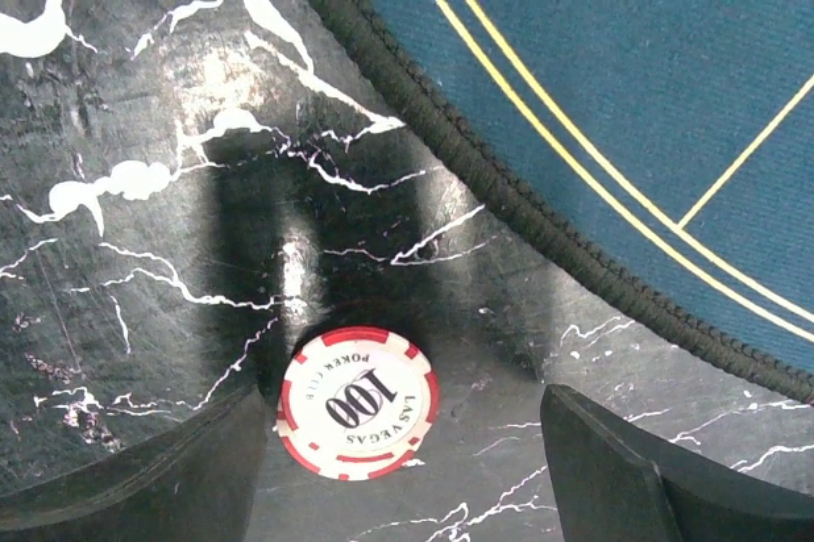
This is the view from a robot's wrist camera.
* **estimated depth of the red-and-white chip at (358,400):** 5.7 in
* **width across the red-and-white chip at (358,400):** 1.6 in
